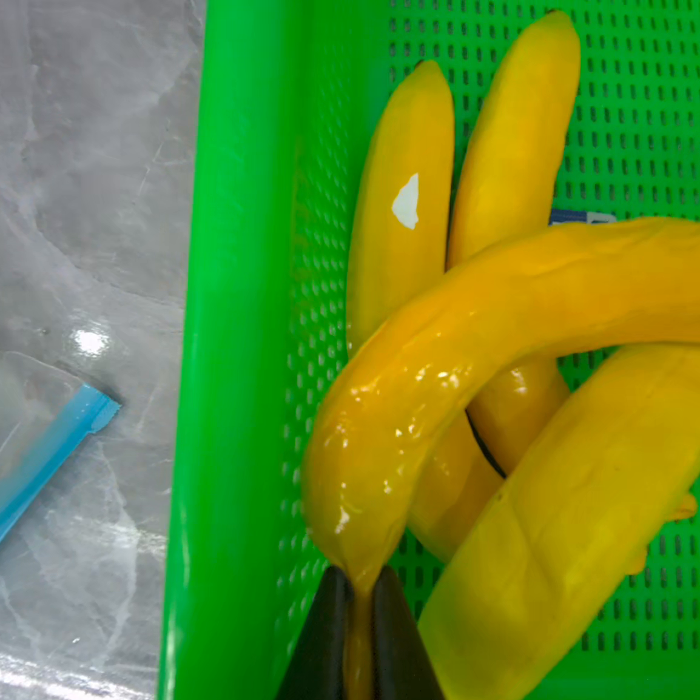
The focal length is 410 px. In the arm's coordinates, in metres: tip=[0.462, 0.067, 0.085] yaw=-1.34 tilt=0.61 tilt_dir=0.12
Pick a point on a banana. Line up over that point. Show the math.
Banana: pixel (609, 296)
Where the gripper would land: (349, 516)
Gap right in the image ≈ 0.060 m
Gap up in the image ≈ 0.065 m
Image right, in the arm's axes = (cos(yaw), sin(yaw)) = (cos(-1.34), sin(-1.34)) = (0.229, -0.973)
Image up, in the arm's axes = (-sin(yaw), cos(yaw)) = (0.973, 0.229)
Move = gap right × image right + gap up × image up = 0.060 × (0.229, -0.973) + 0.065 × (0.973, 0.229) = (0.077, -0.043) m
New position = tip + move = (0.462, 0.067) + (0.077, -0.043) = (0.539, 0.024) m
Length of the move = √(0.077² + (-0.043)²) = 0.088 m
Lined up already (within 0.02 m)? 0.088 ≥ 0.02, so no
